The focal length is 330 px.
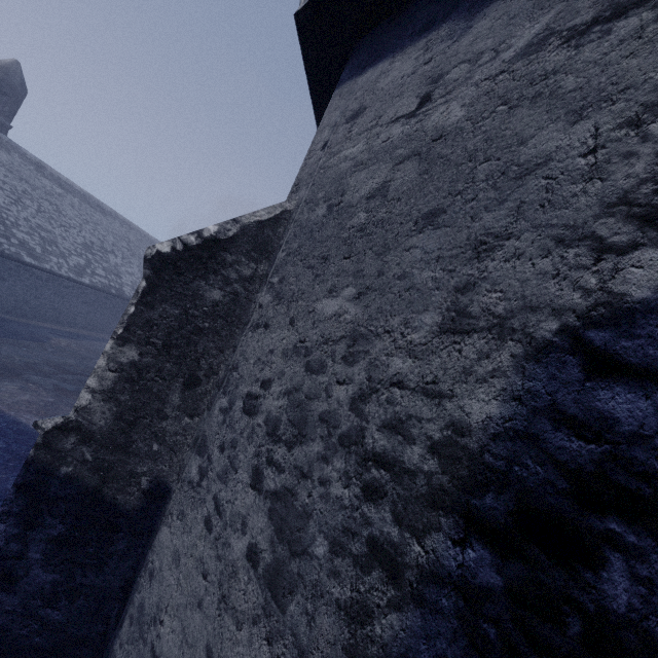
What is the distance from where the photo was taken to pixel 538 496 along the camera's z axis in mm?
1180

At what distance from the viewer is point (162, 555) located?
2793mm

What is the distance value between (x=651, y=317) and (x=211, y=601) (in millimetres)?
2835

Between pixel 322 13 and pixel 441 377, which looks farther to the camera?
pixel 322 13

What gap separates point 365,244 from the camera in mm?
2400

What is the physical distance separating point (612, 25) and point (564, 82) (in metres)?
0.31

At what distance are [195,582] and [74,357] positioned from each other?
611 inches

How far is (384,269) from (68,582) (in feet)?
12.7

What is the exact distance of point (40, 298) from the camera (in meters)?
18.1

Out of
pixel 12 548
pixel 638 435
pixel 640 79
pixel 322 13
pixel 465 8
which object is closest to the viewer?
pixel 638 435

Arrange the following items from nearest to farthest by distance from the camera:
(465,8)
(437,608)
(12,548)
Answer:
(437,608) < (465,8) < (12,548)

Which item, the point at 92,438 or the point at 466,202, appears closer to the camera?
the point at 466,202

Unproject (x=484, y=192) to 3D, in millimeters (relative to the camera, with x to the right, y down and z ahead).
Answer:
(864, -755, 1824)

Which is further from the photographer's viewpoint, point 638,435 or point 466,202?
point 466,202

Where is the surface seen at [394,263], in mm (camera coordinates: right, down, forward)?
(421, -421, 2119)

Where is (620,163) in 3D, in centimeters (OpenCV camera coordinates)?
(123, -70, 139)

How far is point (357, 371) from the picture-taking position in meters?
2.00

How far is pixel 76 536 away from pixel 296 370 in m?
2.64

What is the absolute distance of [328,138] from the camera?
11.5 feet

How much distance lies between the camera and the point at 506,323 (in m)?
1.48

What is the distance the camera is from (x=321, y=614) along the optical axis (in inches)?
62.9

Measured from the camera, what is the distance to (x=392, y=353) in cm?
187

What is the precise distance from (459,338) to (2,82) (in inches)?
1132
